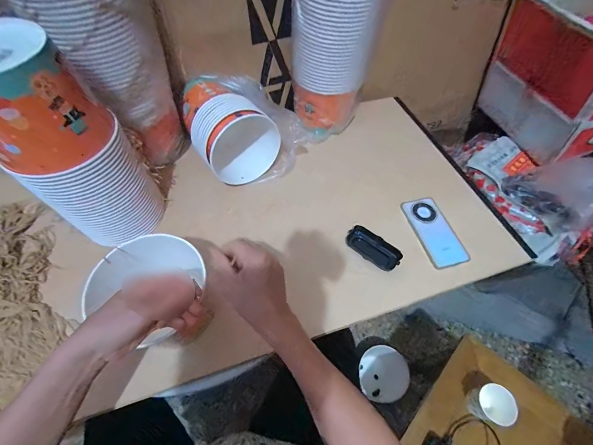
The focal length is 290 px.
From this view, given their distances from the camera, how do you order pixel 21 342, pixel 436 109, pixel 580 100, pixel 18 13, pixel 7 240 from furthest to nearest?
pixel 436 109, pixel 580 100, pixel 7 240, pixel 21 342, pixel 18 13

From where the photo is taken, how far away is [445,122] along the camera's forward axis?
43.11 inches

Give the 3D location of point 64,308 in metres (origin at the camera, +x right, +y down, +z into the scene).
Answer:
(-0.414, 0.153, 0.516)

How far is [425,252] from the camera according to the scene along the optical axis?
1.973ft

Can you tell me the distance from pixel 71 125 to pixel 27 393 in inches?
12.41

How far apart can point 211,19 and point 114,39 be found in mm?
357

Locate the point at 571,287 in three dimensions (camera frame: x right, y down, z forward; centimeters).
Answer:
(115.2, 27.3, 121.1)

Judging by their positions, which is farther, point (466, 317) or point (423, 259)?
point (466, 317)

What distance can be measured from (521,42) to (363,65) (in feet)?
1.754

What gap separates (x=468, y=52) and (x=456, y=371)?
968mm

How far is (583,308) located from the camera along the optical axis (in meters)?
1.164

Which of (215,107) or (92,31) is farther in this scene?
(215,107)

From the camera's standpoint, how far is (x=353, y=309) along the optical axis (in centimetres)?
53.2

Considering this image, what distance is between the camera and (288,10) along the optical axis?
0.673m

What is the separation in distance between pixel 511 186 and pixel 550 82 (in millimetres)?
297

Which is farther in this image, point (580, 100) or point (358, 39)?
point (580, 100)

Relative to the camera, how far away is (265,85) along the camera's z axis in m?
0.776

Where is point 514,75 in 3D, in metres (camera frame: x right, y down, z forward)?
(0.689, -0.465, 0.913)

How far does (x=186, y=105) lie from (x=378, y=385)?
105.4 cm

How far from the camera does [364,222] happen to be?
3.600 ft

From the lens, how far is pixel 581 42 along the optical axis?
0.701m

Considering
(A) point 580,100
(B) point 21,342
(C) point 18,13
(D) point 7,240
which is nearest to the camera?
(C) point 18,13

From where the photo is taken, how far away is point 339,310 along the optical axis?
0.527 m
